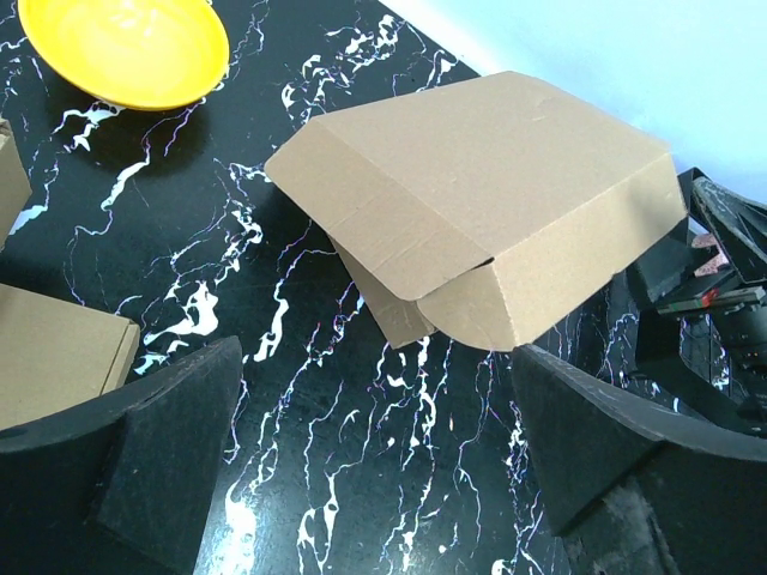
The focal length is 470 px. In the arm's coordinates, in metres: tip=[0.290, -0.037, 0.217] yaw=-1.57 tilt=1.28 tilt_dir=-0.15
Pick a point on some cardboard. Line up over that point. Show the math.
Cardboard: pixel (481, 204)
Spot straight below the gripper: (245, 416)
Offset right in the picture ≈ 0.106 m
Offset up in the picture ≈ 0.126 m
Picture right, in the arm's axes = (cos(yaw), sin(yaw)) = (cos(-1.57), sin(-1.57)) = (0.001, -1.000)
Picture up, in the arm's axes = (-sin(yaw), cos(yaw)) = (1.000, 0.001)
Move = offset right × picture right + offset up × picture up = 0.106 × (0.001, -1.000) + 0.126 × (1.000, 0.001) = (0.126, -0.106) m
New position = tip + move = (0.290, -0.037) + (0.126, -0.106) = (0.416, -0.143) m
Length of the move = √(0.126² + (-0.106)²) = 0.165 m
Already lined up (within 0.02 m)? 0.165 ≥ 0.02, so no
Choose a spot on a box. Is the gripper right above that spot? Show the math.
Box: pixel (67, 353)
Spot straight below the gripper: (245, 416)
Offset right in the picture ≈ -0.104 m
Offset up in the picture ≈ 0.019 m
Picture right, in the arm's axes = (cos(yaw), sin(yaw)) = (cos(-1.57), sin(-1.57)) = (0.001, -1.000)
Picture up, in the arm's axes = (-sin(yaw), cos(yaw)) = (1.000, 0.001)
Move = offset right × picture right + offset up × picture up = -0.104 × (0.001, -1.000) + 0.019 × (1.000, 0.001) = (0.019, 0.104) m
New position = tip + move = (0.290, -0.037) + (0.019, 0.104) = (0.309, 0.067) m
Length of the move = √(0.019² + 0.104²) = 0.106 m
Lined up (within 0.02 m)? 0.106 ≥ 0.02, so no
